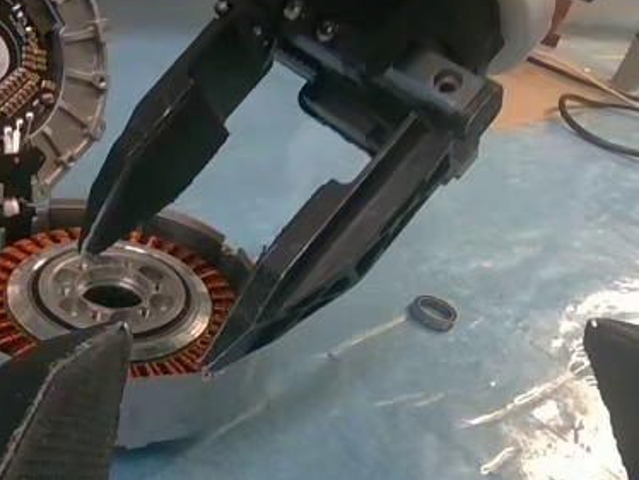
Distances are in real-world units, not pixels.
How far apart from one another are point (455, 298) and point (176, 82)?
18.9cm

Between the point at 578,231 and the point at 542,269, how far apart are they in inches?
2.91

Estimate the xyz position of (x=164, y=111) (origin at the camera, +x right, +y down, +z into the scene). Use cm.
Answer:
(-4.0, -3.3, 17.6)

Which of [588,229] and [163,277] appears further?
[588,229]

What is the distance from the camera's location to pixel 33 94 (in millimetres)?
220

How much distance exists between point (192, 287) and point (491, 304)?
6.57 inches

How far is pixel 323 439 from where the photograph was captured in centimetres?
21.6

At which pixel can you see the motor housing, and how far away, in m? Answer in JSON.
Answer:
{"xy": [166, 409], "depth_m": 0.174}

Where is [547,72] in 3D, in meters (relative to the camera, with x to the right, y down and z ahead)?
(0.278, -0.203, 0.843)

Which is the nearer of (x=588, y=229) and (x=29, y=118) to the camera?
(x=29, y=118)

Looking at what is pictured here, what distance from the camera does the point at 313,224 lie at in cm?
15.4

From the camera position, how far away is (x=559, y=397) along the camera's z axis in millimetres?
272

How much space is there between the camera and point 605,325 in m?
0.10

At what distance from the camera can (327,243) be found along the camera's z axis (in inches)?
6.11

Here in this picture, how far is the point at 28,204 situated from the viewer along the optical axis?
0.22 m

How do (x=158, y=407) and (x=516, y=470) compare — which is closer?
(x=158, y=407)

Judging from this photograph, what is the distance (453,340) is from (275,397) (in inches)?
3.74

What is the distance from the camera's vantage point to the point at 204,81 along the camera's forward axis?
0.18 m
